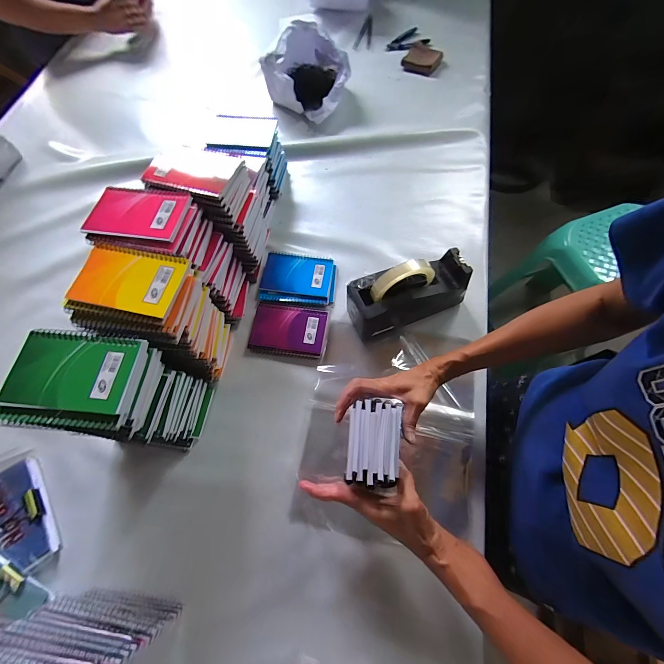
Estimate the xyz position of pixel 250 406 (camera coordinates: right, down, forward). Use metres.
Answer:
(-0.138, 0.126, 0.526)

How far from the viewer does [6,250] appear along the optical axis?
2.278 feet

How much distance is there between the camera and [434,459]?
1.583 feet

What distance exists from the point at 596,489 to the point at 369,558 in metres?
0.304

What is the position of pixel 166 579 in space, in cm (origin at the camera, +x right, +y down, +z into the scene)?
(-22.7, 34.1, 42.6)

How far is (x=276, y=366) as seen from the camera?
1.793 ft

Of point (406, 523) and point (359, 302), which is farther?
point (359, 302)

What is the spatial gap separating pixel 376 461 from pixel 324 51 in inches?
37.58

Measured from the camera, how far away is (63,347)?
34.3cm

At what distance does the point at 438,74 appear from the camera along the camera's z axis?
2.819 ft

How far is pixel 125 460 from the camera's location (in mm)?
481

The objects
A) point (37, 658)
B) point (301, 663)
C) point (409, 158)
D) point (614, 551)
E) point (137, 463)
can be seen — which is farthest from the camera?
point (409, 158)

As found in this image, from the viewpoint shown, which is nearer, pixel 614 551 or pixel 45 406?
pixel 614 551

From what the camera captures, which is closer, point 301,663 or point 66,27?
point 301,663

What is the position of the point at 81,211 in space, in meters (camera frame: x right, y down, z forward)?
(-0.585, -0.281, 0.727)

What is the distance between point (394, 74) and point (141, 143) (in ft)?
2.328

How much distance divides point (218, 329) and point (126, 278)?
16.5 cm

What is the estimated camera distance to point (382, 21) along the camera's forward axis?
0.957m

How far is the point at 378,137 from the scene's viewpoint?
75.0 centimetres

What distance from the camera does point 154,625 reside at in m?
0.358

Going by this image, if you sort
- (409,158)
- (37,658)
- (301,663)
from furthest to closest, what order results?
(409,158) → (301,663) → (37,658)

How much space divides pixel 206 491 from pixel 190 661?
193mm

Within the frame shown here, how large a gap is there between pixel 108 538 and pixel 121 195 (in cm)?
49.5
